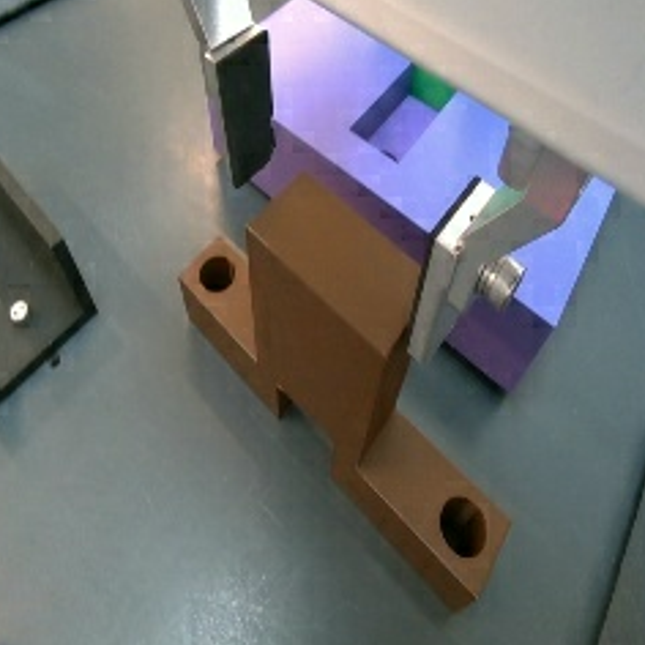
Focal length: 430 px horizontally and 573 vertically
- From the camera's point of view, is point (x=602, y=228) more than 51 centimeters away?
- no
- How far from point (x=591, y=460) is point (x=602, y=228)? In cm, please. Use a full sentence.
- Taking depth into account, point (x=602, y=228) and point (x=591, y=460) are 13.8 centimeters apart.
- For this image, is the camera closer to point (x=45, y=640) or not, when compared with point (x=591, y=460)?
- yes
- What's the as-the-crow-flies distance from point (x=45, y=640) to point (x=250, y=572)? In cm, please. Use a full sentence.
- As the crow flies, point (x=45, y=640) to point (x=250, y=572) is 8.8 centimeters.
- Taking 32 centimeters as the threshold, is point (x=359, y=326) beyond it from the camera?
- no
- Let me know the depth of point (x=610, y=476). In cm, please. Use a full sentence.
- The range from the camera to point (x=610, y=476) is 22.2 centimeters.
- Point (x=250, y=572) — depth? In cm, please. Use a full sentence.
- The distance from the camera to point (x=250, y=572) is 19.2 centimeters.
